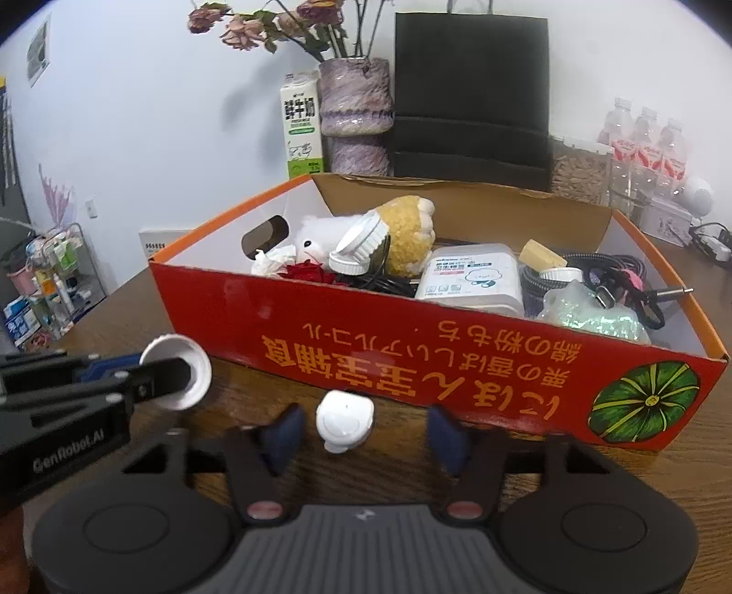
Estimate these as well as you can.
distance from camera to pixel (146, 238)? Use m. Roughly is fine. 1.03 m
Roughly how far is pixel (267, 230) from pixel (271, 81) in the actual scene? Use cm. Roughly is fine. 59 cm
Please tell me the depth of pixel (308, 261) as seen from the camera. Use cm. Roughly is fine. 26 cm
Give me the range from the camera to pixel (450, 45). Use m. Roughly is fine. 0.38 m
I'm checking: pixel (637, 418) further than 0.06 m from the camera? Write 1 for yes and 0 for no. 1
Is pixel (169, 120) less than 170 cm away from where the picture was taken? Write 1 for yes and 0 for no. 1
